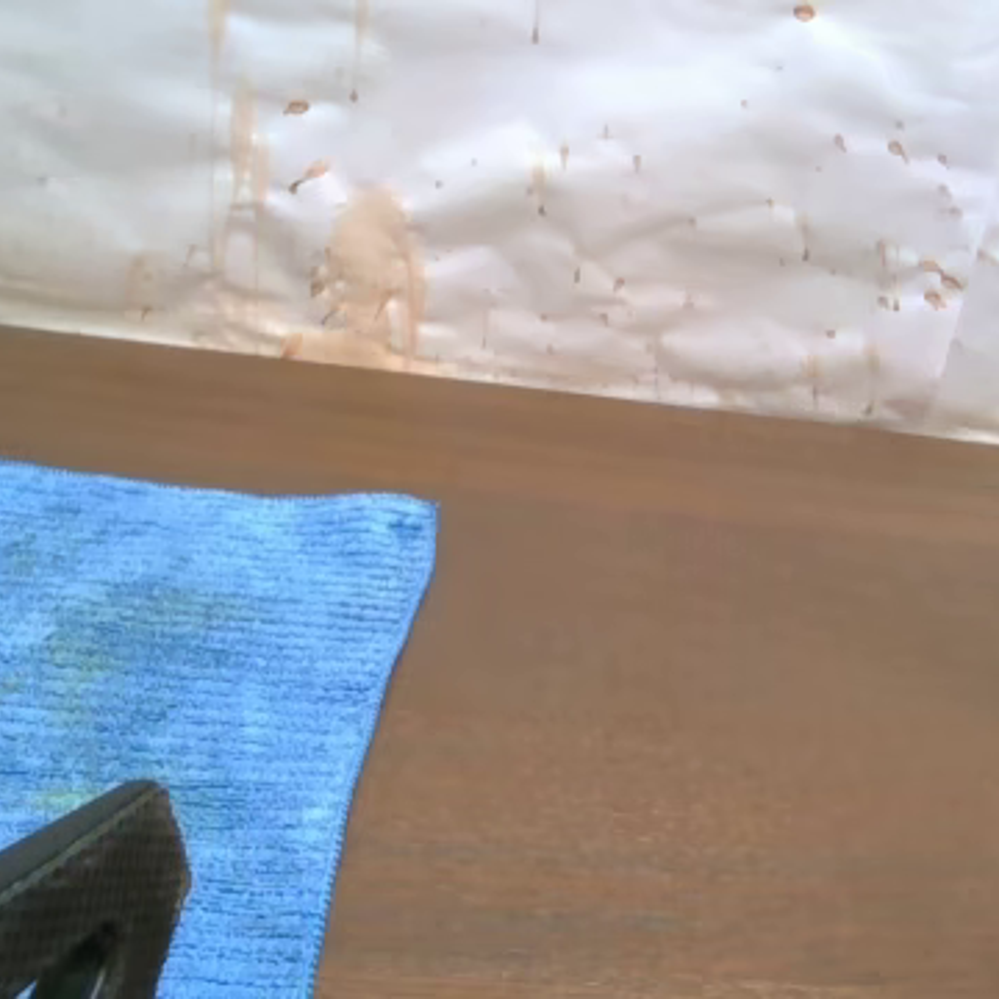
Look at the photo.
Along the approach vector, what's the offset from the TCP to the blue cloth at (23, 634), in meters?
0.196 m
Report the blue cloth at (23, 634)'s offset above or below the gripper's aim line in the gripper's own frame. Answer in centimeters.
Down by 12.2 cm
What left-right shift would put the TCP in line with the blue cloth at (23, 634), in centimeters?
Left by 23.0 cm
